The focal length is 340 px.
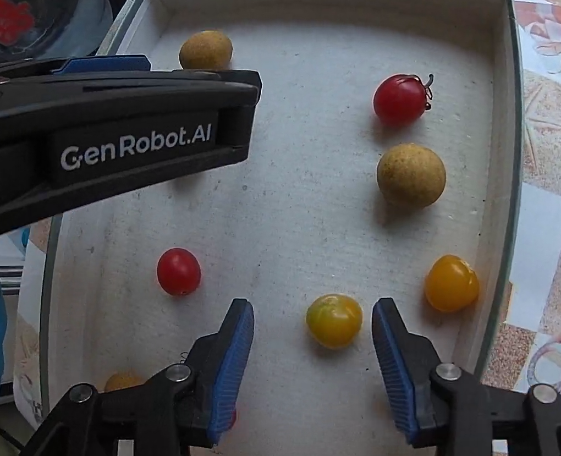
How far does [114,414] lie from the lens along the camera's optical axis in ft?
0.219

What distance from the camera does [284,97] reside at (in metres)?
0.159

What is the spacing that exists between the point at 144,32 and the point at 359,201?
172 mm

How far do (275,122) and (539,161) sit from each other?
0.131m

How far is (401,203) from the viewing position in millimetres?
123

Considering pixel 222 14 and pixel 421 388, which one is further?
pixel 222 14

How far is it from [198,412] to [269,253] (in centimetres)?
9.0

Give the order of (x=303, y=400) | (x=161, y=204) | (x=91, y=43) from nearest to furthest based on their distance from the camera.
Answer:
(x=303, y=400), (x=161, y=204), (x=91, y=43)

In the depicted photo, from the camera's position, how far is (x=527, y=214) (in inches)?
4.85

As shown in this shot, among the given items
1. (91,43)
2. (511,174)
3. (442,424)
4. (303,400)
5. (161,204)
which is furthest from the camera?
(91,43)

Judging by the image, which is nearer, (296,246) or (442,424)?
(442,424)

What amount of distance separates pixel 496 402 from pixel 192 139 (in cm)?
10.0

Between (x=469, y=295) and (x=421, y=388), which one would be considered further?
(x=469, y=295)

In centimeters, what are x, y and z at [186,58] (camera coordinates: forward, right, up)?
(15.6, -5.1, 8.8)

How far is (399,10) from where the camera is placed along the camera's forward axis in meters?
0.144

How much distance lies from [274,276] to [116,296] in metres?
0.098

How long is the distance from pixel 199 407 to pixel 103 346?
0.143 m

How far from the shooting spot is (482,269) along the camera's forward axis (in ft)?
0.381

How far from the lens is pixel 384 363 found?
9.5 centimetres

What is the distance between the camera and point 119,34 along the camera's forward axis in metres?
0.162

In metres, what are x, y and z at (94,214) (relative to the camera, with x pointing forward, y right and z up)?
(0.186, -0.115, 0.008)

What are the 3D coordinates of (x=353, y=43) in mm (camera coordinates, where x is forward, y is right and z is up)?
(152, 36, 95)

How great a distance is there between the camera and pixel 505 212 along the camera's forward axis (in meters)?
0.102
